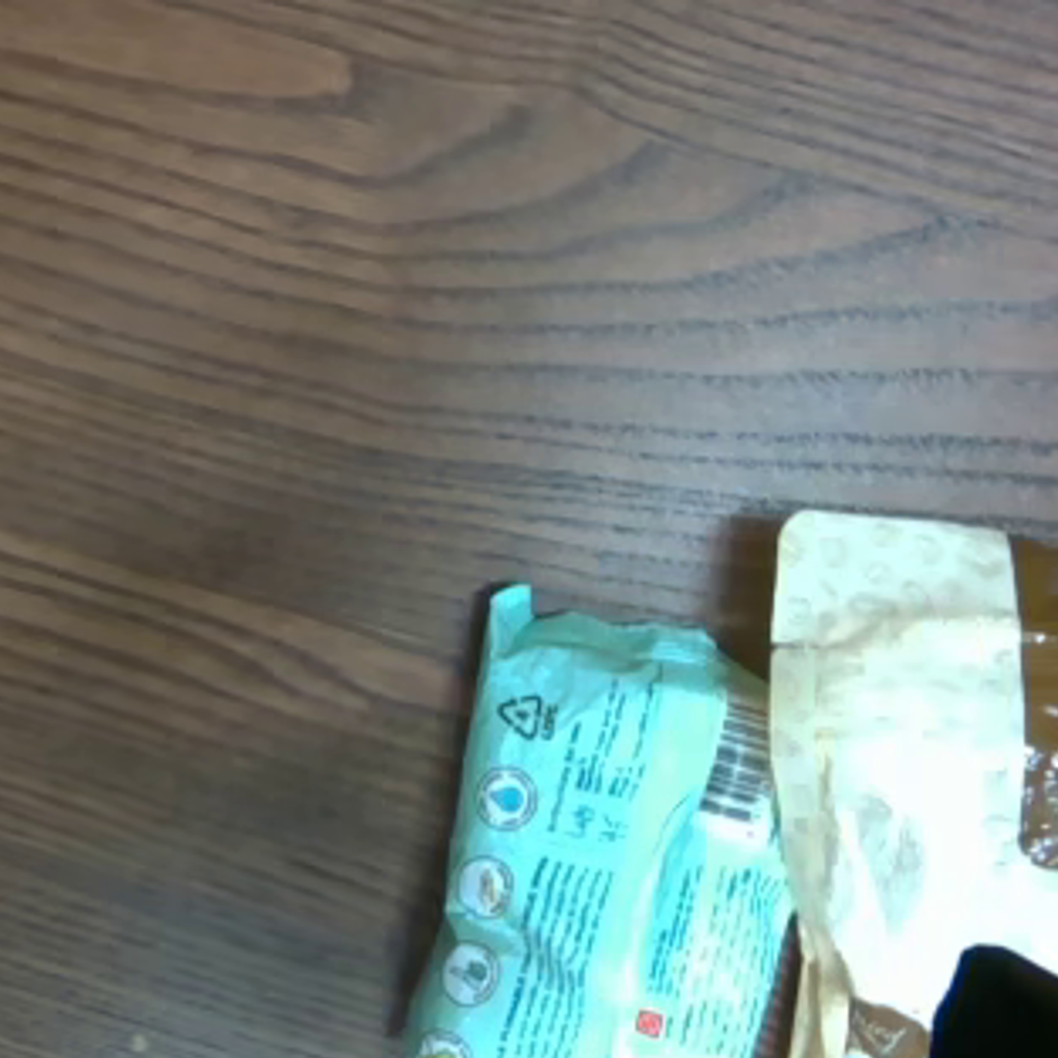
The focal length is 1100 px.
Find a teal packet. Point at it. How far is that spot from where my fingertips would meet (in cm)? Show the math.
Where the fingertips would meet: at (375, 999), depth ≈ 9.5 cm
Teal packet: at (596, 985), depth ≈ 22.6 cm
Forward = object depth - fingertip depth = 22.6 - 9.5 = 13.1 cm
Right of the fingertips ≈ 4.4 cm
Down from the fingertips ≈ 4.3 cm
Distance = √(forward² + right² + down²) = √(13.1² + 4.4² + 4.3²) = 14.5 cm
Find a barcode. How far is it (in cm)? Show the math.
Location: (738, 789)
Edges: (734, 819), (760, 704)
Size in the image = √((760 - 734)² + (819 - 704)²) = 118 px
Real size ≈ 2.4 cm
Depth = focal length × real size / size in the image = 1100 × 2.4 / 118 = 22.4 cm
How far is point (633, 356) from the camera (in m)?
0.241
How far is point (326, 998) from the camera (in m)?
0.259
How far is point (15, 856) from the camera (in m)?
0.261
